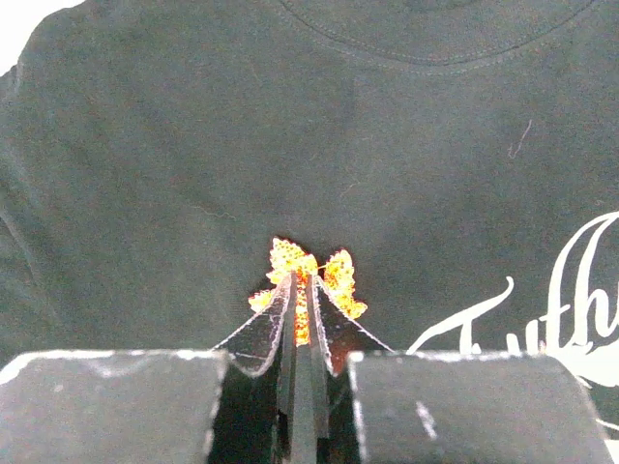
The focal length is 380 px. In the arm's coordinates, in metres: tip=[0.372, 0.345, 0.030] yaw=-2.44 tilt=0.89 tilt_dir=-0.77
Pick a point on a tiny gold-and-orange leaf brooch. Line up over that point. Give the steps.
Tiny gold-and-orange leaf brooch: pixel (288, 258)
Where the gripper would land: (302, 285)
Offset right in the image ≈ -0.006 m
Offset up in the image ≈ 0.009 m
Image right, in the arm's axes = (cos(yaw), sin(yaw)) = (cos(-2.44), sin(-2.44)) = (-0.764, -0.645)
Image up, in the arm's axes = (-sin(yaw), cos(yaw)) = (0.645, -0.764)
Move = offset right × image right + offset up × image up = -0.006 × (-0.764, -0.645) + 0.009 × (0.645, -0.764) = (0.010, -0.003) m
Target = tip + move = (0.372, 0.345) + (0.010, -0.003) = (0.382, 0.342) m
Length of the move = √(0.010² + (-0.003)²) = 0.010 m
Lined up to begin with (within 0.02 m)? 0.010 < 0.02, so yes
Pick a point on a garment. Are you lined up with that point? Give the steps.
Garment: pixel (432, 139)
Where the gripper would land: (302, 285)
Offset right in the image ≈ 0.051 m
Offset up in the image ≈ 0.058 m
Image right, in the arm's axes = (cos(yaw), sin(yaw)) = (cos(-2.44), sin(-2.44)) = (-0.764, -0.645)
Image up, in the arm's axes = (-sin(yaw), cos(yaw)) = (0.645, -0.764)
Move = offset right × image right + offset up × image up = 0.051 × (-0.764, -0.645) + 0.058 × (0.645, -0.764) = (-0.002, -0.077) m
Target = tip + move = (0.372, 0.345) + (-0.002, -0.077) = (0.370, 0.268) m
Length of the move = √((-0.002)² + (-0.077)²) = 0.077 m
Lined up (within 0.02 m)? 0.077 ≥ 0.02, so no
